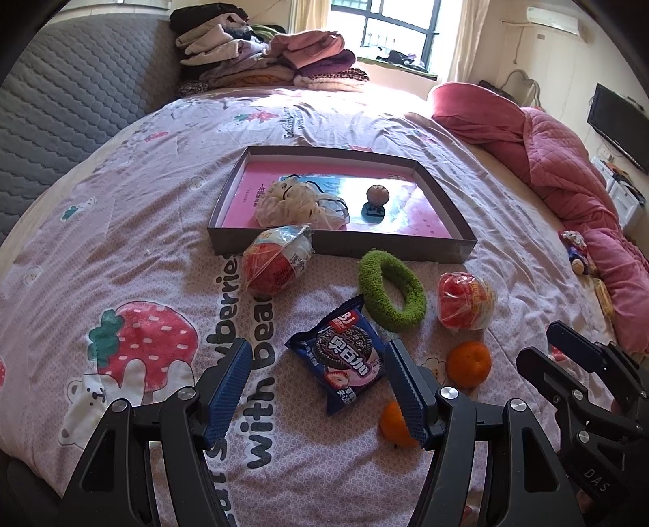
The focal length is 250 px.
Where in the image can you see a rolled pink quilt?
[568, 170]

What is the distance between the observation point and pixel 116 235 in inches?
9.32

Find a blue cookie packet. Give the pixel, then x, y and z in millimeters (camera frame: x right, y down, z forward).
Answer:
(341,361), at (14, 57, 164)

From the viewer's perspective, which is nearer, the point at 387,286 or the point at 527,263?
the point at 387,286

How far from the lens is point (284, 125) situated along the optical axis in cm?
50.1

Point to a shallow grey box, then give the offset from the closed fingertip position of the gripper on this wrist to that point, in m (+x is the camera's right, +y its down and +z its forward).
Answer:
(337, 243), offset (0.017, -0.068, 0.115)

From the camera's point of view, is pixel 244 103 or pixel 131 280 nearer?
pixel 131 280

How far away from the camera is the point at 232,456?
0.425 ft

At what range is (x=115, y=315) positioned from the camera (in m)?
0.17

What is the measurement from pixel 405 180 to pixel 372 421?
375 mm

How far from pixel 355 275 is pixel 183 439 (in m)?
0.21

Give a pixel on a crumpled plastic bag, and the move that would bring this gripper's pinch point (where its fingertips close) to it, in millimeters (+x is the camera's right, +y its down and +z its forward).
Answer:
(300,203), offset (-19, -109, 111)

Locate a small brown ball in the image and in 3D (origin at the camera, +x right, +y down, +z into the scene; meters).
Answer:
(378, 195), at (0.076, -0.108, 0.308)

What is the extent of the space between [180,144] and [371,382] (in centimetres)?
54.5

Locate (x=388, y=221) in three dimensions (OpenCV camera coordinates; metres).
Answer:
(0.086, -0.072, 0.306)

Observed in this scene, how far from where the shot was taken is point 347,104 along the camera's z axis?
67.8 cm

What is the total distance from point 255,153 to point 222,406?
40.1 centimetres

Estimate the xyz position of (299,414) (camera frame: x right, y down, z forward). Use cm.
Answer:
(-1.5, 9.7, 15.9)

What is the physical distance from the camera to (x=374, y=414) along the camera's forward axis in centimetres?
16.1

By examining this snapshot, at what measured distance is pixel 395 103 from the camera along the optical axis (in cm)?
84.9

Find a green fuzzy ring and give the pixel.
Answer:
(392, 290)

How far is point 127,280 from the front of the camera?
20.7 centimetres

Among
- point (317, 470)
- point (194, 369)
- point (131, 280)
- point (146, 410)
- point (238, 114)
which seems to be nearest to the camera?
point (146, 410)
